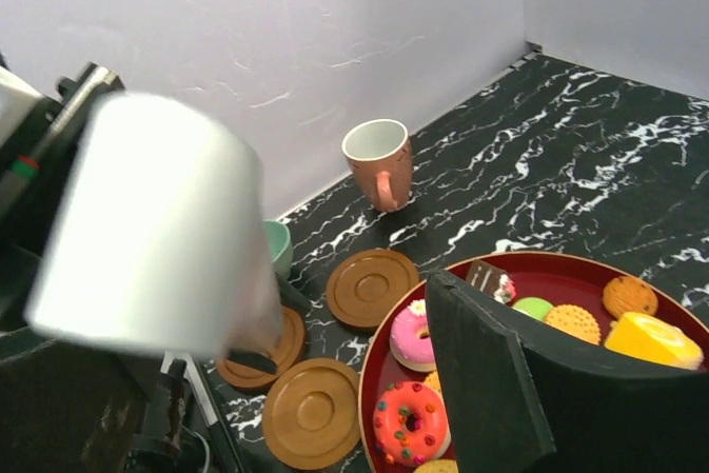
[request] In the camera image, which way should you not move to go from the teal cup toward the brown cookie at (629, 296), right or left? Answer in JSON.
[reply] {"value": "left"}
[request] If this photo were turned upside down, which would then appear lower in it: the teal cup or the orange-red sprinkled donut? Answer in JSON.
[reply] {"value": "the teal cup"}
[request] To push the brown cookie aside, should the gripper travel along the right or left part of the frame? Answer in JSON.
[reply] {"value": "right"}
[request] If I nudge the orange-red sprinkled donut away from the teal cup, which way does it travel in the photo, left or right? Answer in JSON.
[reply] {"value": "right"}
